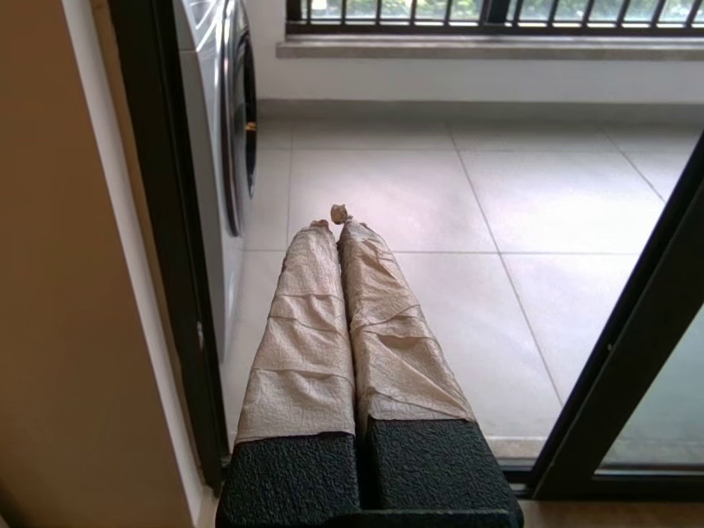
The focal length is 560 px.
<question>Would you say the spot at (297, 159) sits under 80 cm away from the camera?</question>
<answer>No</answer>
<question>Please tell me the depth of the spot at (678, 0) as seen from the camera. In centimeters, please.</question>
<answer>205.8 cm</answer>
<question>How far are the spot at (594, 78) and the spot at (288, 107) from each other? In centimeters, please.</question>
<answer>107.6 cm</answer>
